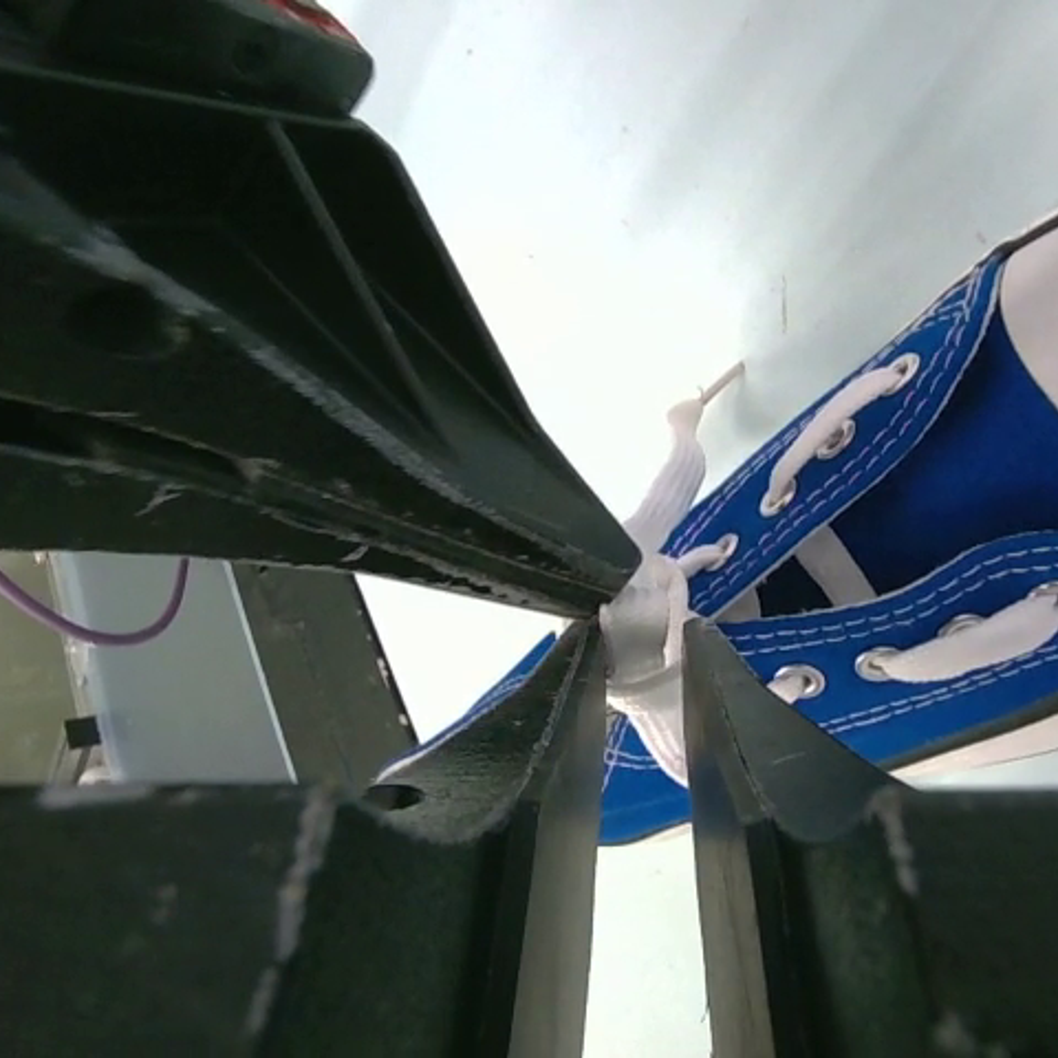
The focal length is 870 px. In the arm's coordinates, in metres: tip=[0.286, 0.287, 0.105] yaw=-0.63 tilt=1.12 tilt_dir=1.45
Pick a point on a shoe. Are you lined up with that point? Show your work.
Shoe: at (1052, 519)
Spot straight below the gripper: (641, 631)
Error right in the image ≈ 0.052 m
Error up in the image ≈ 0.018 m
Image right, in the arm's axes = (cos(yaw), sin(yaw)) = (cos(-0.63), sin(-0.63)) = (0.808, -0.589)
Image up, in the arm's axes = (-sin(yaw), cos(yaw)) = (0.589, 0.808)
Move = error right × image right + error up × image up = 0.052 × (0.808, -0.589) + 0.018 × (0.589, 0.808) = (0.053, -0.016) m
New position = tip + move = (0.286, 0.287) + (0.053, -0.016) = (0.339, 0.271) m
Distance to move = √(0.053² + (-0.016)²) = 0.055 m
Lined up (within 0.02 m)? 0.055 ≥ 0.02, so no
